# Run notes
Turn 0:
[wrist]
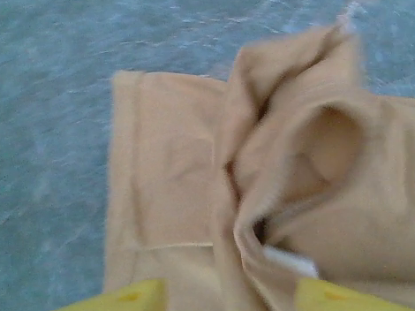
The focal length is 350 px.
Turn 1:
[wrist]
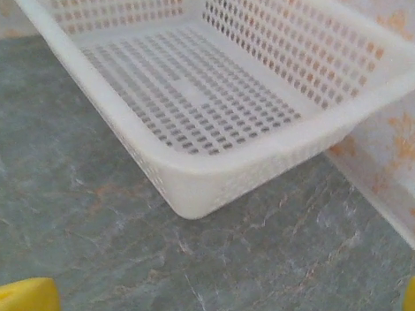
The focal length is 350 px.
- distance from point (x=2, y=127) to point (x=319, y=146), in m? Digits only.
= 0.275
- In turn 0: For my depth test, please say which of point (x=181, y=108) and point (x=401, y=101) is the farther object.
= point (x=181, y=108)
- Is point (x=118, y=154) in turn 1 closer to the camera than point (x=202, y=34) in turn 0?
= No.
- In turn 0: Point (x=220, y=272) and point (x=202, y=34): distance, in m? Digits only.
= 0.146
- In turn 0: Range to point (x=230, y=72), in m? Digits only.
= 0.216
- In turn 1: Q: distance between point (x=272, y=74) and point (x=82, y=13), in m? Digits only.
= 0.228
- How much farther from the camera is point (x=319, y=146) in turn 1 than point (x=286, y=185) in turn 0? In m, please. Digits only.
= 0.098
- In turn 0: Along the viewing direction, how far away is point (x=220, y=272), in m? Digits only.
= 0.188
